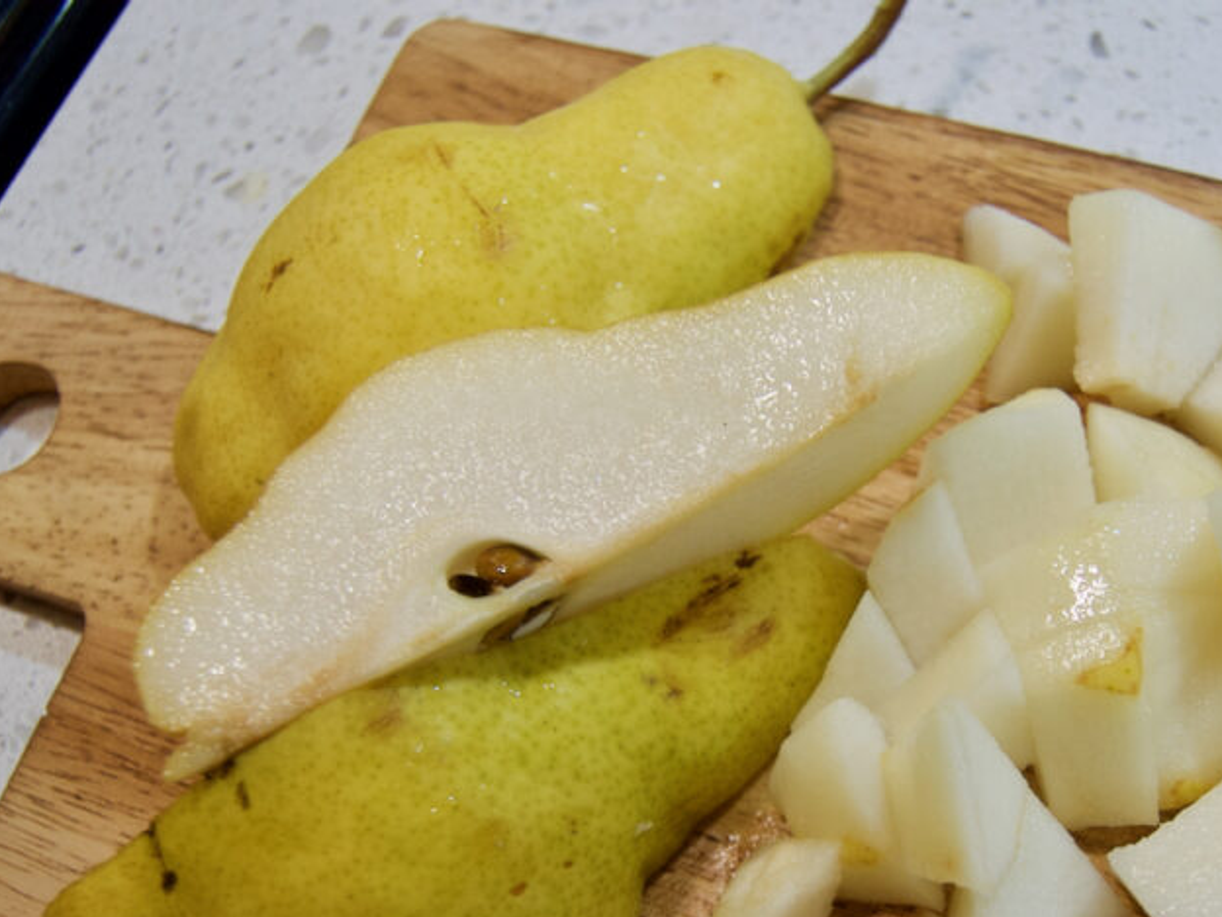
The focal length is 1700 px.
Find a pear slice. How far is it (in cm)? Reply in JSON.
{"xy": [557, 482], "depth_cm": 18.4}
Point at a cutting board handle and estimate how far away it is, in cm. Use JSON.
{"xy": [79, 471], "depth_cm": 23.3}
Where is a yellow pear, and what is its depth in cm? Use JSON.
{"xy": [451, 843], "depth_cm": 17.7}
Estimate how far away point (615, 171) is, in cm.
20.9
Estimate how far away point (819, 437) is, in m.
0.188
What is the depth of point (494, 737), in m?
0.180
